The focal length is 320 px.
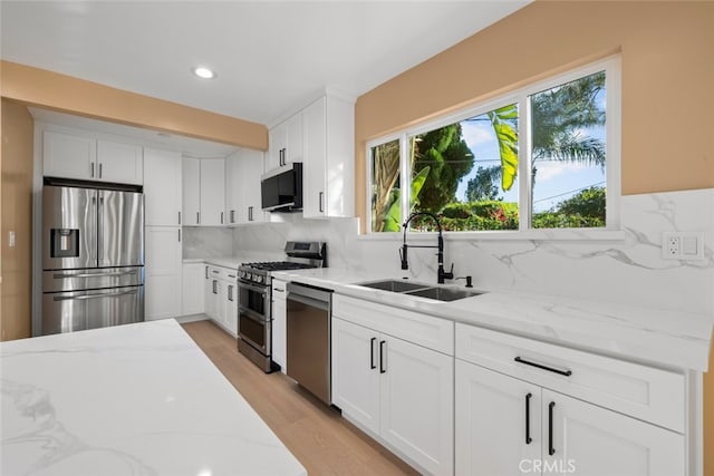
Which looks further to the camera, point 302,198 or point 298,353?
point 302,198

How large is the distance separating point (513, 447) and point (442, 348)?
1.44 feet

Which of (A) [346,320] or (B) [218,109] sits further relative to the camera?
(B) [218,109]

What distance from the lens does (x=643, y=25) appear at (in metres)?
1.42

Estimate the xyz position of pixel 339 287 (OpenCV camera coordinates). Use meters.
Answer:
(-0.11, 0.32, 2.11)

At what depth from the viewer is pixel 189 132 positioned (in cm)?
312

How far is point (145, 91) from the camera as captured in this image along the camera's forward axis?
9.20 feet

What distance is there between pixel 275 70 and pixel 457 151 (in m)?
1.53

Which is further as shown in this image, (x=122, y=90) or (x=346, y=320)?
(x=122, y=90)

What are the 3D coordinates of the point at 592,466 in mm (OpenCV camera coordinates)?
(768, 745, 1047)

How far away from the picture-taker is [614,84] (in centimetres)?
157

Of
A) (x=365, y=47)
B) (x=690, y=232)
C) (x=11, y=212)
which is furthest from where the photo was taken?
(x=11, y=212)

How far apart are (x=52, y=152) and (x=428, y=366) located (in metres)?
4.45

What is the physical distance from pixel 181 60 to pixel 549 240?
271cm

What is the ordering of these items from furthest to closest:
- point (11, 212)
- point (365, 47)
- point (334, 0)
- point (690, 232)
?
point (11, 212)
point (365, 47)
point (334, 0)
point (690, 232)

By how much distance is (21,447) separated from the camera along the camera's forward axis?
1.64 feet

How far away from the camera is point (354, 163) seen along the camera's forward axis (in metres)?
3.03

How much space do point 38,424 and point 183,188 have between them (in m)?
4.64

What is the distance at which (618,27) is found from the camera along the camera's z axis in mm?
1487

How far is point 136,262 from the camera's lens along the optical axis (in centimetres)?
376

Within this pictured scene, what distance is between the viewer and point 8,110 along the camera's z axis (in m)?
2.52

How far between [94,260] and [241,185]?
1.82m

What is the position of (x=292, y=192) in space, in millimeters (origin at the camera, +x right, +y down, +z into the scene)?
(-632, -451, 3168)
